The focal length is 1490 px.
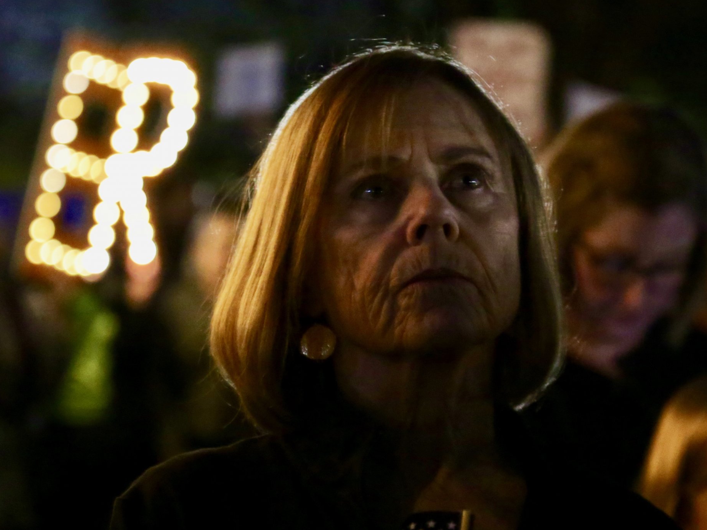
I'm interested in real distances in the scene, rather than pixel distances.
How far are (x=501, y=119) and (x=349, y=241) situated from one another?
0.98ft

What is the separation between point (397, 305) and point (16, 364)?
6.40 meters

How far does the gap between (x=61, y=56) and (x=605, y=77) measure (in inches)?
273

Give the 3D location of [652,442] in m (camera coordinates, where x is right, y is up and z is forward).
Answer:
(0.67, -0.40, 3.32)

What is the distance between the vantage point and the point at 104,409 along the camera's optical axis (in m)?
8.62

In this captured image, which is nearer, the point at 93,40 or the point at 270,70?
the point at 93,40

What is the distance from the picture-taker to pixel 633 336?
3.54m

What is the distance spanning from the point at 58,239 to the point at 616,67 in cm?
795

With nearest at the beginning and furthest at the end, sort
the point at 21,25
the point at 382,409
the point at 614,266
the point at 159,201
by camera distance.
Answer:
the point at 382,409
the point at 614,266
the point at 159,201
the point at 21,25

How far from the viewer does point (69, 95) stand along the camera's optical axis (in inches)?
291

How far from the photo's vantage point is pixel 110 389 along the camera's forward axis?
8.61 metres

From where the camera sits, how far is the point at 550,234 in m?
2.08

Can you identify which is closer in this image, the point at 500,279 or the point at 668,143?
the point at 500,279

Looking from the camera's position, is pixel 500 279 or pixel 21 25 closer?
pixel 500 279

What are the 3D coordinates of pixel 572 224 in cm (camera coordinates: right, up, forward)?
(51, 10, 349)

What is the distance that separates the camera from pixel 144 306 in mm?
8714

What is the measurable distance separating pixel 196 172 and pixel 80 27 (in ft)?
11.7

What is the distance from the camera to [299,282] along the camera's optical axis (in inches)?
76.3

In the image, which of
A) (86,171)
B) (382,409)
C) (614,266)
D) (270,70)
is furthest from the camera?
(270,70)

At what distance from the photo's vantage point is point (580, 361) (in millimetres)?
3289

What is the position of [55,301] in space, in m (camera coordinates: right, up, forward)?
(-1.98, -0.24, 9.98)

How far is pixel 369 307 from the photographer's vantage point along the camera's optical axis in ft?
6.06

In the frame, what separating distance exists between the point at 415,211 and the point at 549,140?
5.94 metres
